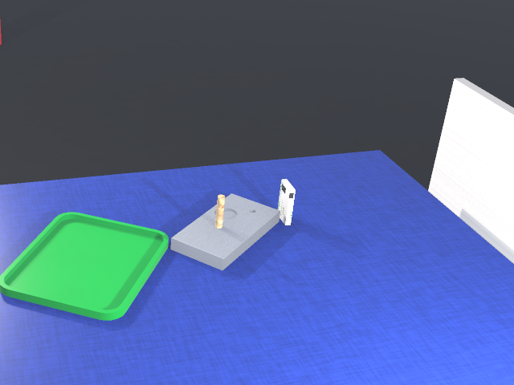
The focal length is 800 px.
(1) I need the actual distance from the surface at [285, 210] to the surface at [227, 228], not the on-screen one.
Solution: 103 millimeters
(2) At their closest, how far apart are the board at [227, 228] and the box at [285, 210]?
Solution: 5 millimeters
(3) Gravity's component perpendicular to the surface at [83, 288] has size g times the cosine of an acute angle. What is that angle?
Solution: 0°
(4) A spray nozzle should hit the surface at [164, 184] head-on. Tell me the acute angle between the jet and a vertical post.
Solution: 0°
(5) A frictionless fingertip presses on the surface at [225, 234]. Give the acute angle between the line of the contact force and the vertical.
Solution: 0°
